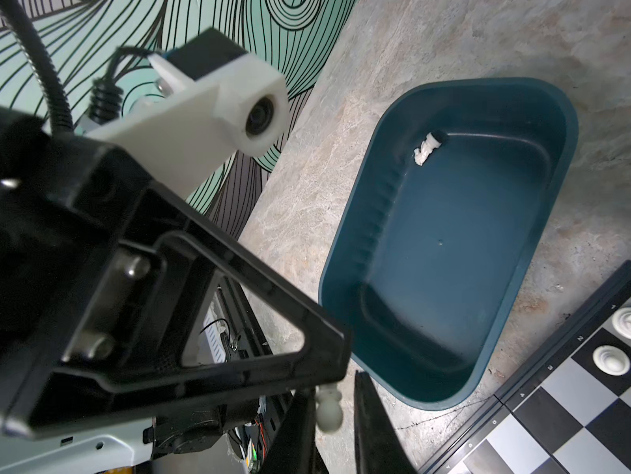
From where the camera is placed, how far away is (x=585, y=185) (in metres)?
0.194

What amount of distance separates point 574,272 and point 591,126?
11.1 cm

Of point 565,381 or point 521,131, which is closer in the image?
point 565,381

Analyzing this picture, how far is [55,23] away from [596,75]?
58.1 cm

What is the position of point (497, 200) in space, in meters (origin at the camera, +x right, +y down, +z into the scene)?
(0.168, -0.032, 0.233)

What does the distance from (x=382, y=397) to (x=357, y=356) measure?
0.081 m

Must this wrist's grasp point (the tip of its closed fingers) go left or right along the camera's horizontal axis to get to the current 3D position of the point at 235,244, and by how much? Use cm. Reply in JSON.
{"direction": "left", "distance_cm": 3.1}

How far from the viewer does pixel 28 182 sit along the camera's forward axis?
6.9 cm

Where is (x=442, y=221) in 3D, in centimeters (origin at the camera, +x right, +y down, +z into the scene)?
(13.2, -1.5, 26.6)

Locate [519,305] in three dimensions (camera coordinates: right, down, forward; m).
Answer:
(0.170, 0.053, 0.211)

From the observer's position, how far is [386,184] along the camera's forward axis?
0.302 metres

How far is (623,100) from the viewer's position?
0.610ft

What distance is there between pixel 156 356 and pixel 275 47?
51.4 cm

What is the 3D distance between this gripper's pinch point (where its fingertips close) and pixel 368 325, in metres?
0.217

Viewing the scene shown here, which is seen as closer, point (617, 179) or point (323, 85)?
point (617, 179)

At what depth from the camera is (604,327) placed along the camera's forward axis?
160 mm

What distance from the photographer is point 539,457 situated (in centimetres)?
17.2

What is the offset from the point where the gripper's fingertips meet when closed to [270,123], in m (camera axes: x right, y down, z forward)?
(-0.028, -0.102, 0.038)

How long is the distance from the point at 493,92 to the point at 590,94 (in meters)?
0.082

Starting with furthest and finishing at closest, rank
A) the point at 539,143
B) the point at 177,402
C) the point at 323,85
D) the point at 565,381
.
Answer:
the point at 323,85 → the point at 539,143 → the point at 565,381 → the point at 177,402

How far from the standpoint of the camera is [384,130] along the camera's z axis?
0.272 metres

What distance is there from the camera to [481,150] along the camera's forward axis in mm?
251

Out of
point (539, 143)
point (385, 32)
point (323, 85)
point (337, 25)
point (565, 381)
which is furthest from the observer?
point (337, 25)

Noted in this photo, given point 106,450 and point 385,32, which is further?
point 385,32

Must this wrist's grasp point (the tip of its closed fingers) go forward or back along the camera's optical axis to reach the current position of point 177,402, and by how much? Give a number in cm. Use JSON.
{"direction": "back", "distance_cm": 2.0}

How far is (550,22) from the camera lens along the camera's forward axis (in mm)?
230

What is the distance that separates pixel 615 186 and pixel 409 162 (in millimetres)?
172
